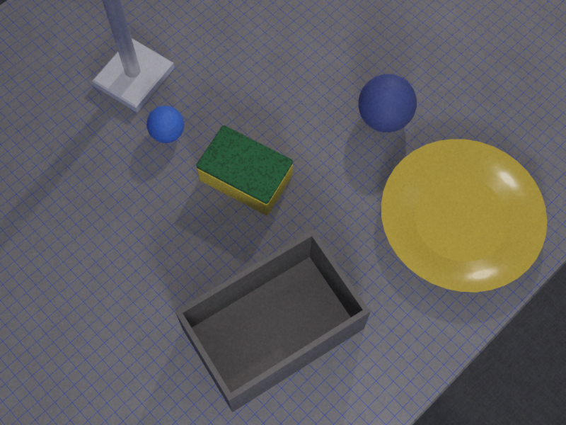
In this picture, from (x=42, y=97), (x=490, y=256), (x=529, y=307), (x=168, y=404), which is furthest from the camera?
(x=529, y=307)

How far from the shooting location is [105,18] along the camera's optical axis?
1.03m

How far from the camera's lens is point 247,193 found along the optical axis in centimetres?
89.6

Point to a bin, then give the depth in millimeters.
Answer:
(273, 319), 878 millimeters

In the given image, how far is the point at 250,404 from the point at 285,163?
0.858ft

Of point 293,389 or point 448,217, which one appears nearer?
point 293,389

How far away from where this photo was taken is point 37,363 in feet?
2.83

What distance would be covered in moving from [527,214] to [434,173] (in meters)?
0.11

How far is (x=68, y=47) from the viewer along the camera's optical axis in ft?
3.32

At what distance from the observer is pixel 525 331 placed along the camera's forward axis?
5.530ft

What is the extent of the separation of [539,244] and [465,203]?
91mm

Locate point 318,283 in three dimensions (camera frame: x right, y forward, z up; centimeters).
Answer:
(3.9, 89.4, -7.7)

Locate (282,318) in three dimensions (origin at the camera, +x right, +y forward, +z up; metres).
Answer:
(0.000, 0.879, -0.113)

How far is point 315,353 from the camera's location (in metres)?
0.84

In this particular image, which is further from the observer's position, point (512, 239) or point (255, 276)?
point (512, 239)

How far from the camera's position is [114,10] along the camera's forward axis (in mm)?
858

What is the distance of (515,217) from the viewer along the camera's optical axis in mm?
920

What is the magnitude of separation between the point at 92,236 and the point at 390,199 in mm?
334
